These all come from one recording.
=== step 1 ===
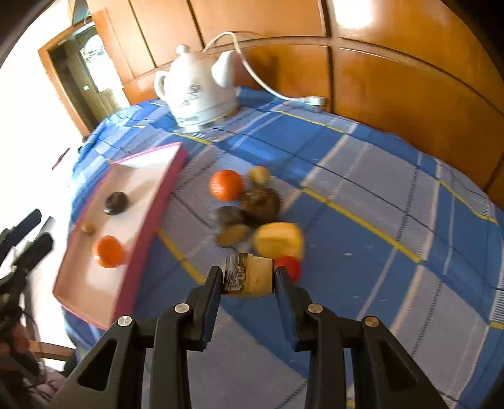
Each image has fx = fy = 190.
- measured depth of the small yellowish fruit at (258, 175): 225 mm.
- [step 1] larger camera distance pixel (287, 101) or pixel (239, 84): Pixel (239, 84).
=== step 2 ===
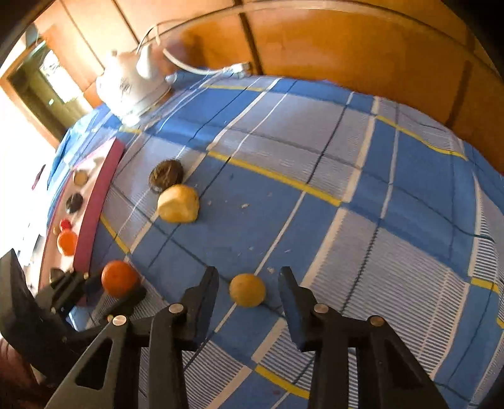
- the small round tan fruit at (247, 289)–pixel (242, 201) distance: 87 mm.
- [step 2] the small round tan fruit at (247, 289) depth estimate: 130 mm.
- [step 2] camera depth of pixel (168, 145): 255 mm.
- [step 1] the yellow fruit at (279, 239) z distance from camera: 170 mm.
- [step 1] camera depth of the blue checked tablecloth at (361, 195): 203 mm.
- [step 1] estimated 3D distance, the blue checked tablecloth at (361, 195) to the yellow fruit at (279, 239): 124 mm.
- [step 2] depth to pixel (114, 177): 260 mm.
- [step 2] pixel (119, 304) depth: 138 mm.
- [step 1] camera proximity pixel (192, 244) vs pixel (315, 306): Pixel (315, 306).
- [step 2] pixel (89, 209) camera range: 208 mm.
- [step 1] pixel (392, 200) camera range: 188 mm.
